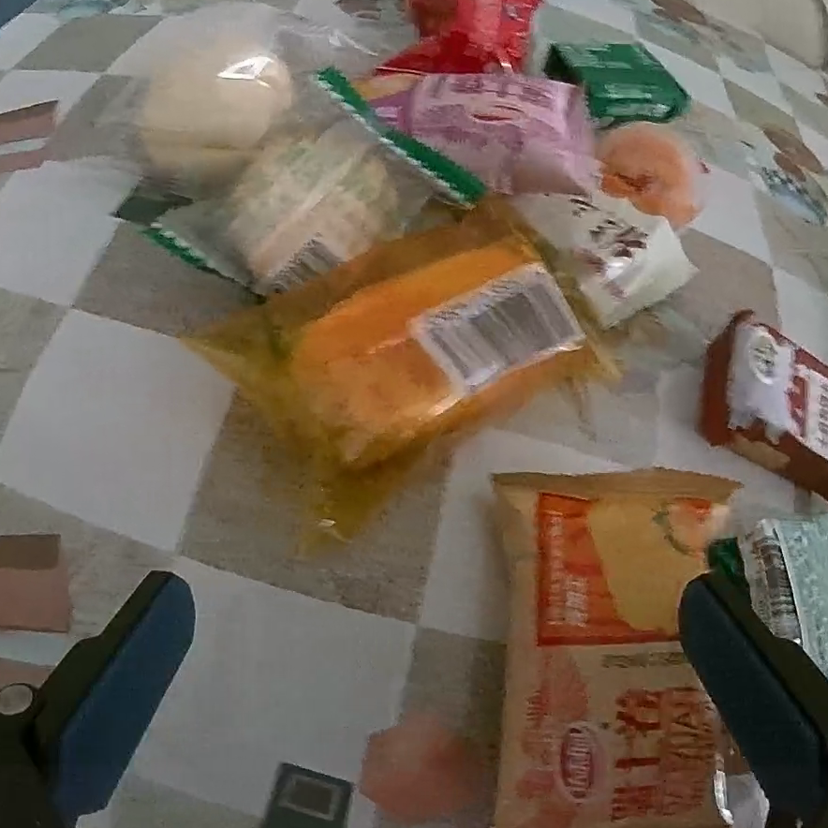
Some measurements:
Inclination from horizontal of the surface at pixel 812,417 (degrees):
5°
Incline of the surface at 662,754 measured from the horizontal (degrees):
19°
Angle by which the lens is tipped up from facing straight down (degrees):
25°
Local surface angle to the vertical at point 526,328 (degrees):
79°
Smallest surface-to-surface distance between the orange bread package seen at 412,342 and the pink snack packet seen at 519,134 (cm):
1.1 centimeters
